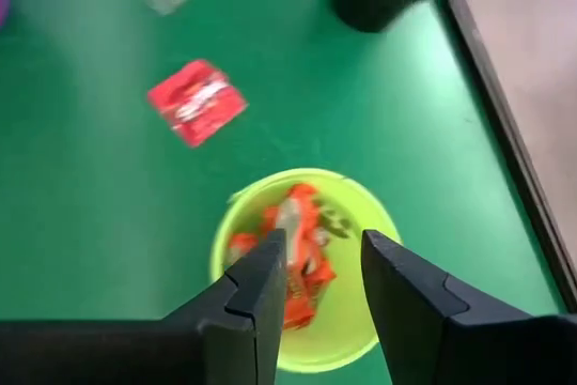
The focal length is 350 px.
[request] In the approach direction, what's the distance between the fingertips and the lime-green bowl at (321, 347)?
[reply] Along where the gripper points, the separation between its tips and the lime-green bowl is 5 in.
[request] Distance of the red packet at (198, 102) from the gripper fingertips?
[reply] The straight-line distance between the gripper tips and the red packet at (198, 102) is 12 in.
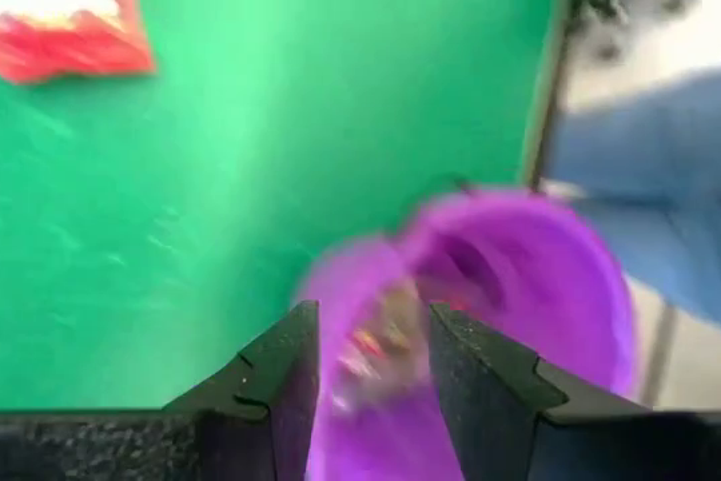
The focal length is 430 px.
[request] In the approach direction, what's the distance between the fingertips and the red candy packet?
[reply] Along where the gripper points, the separation between its tips and the red candy packet is 5 in.
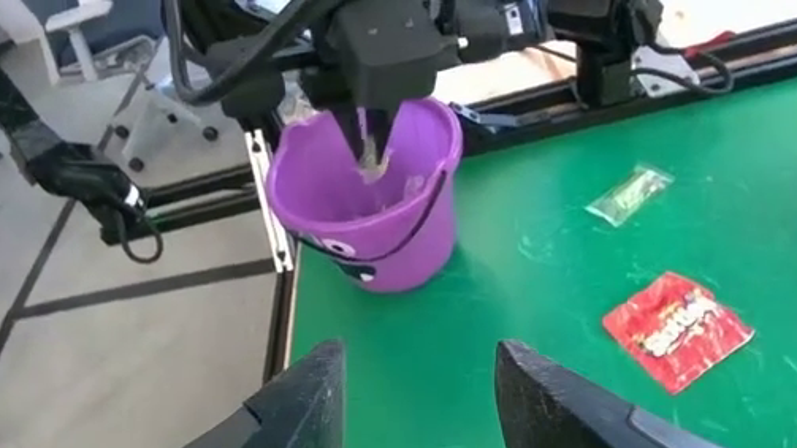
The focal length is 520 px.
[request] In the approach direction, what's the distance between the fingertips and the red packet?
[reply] Along where the gripper points, the separation between its tips and the red packet is 10 in.
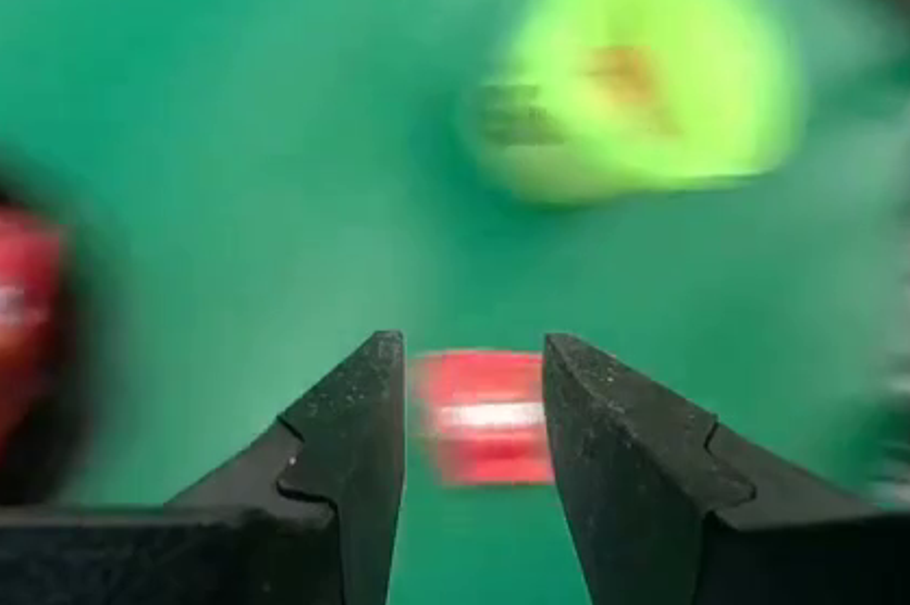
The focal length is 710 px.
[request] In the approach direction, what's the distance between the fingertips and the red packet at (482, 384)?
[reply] Along where the gripper points, the separation between its tips and the red packet at (482, 384) is 10 in.
